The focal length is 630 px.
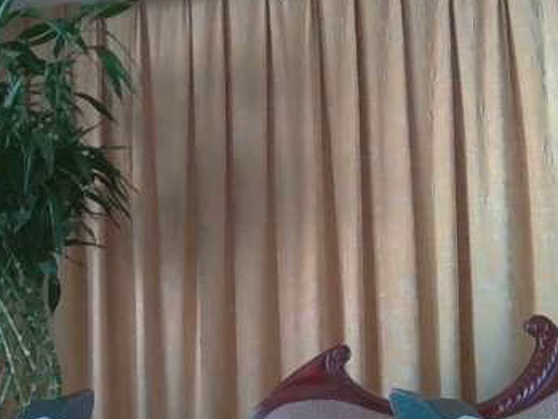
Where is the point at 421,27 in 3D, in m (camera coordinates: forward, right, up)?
(2.523, 0.534, 0.687)

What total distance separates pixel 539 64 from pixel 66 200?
174.5 centimetres

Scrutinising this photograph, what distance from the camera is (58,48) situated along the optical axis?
6.611ft

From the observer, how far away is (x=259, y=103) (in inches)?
101.78

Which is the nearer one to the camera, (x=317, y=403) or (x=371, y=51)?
(x=317, y=403)

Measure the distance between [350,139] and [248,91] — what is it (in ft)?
1.510

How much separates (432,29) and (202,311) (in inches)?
55.41

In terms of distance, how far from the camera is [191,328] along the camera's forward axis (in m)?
2.524

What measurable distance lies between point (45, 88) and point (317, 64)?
42.22 inches

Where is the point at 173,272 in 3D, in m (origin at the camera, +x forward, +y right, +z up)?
(2.556, -0.437, -0.261)

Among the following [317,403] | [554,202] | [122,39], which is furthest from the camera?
[122,39]

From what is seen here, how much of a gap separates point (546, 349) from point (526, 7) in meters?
1.306

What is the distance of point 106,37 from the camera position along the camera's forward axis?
270.1 cm

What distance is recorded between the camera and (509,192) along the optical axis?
2382 mm

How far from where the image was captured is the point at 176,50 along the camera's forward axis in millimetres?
2662

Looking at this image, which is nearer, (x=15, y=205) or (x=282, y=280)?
(x=15, y=205)

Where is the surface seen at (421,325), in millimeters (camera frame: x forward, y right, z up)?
(2377, 522, -433)

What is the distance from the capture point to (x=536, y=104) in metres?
2.406

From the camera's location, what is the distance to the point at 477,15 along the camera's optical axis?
8.178ft

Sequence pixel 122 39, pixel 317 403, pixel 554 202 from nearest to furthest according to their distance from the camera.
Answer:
pixel 317 403, pixel 554 202, pixel 122 39

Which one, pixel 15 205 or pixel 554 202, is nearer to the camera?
pixel 15 205

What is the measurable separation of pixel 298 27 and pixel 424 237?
96.8 cm

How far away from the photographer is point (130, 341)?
2.534 meters
